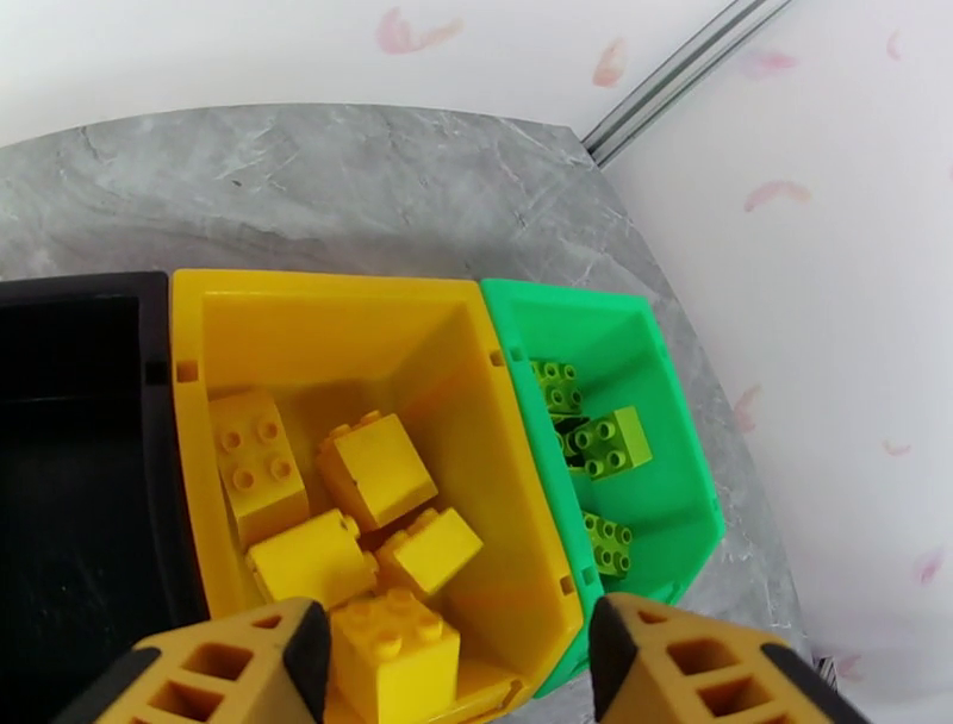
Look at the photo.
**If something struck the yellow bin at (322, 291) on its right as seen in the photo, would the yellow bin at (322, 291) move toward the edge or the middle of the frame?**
the edge

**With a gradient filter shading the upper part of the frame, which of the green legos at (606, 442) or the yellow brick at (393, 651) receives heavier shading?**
the green legos

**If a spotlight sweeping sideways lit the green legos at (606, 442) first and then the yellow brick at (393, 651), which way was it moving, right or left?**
left

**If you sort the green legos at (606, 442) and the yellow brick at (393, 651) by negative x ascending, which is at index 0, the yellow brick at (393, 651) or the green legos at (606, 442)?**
the green legos

